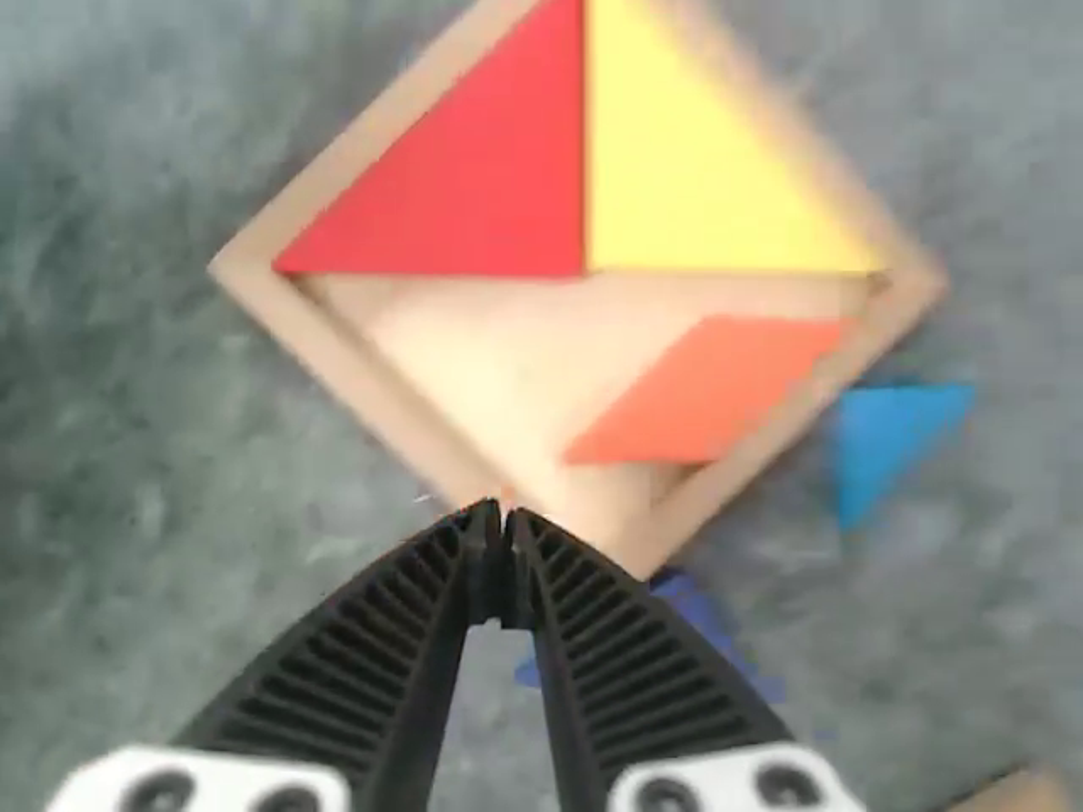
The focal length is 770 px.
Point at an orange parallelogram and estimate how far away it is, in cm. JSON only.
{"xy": [711, 389], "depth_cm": 18.5}
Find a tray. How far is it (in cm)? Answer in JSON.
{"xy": [366, 371], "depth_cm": 17.8}
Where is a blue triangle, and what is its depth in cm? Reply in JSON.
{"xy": [889, 437], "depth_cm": 18.5}
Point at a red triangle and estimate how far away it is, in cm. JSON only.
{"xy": [464, 178], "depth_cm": 17.4}
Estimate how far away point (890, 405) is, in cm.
18.4
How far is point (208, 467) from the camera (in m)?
0.186
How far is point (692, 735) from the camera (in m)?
0.082
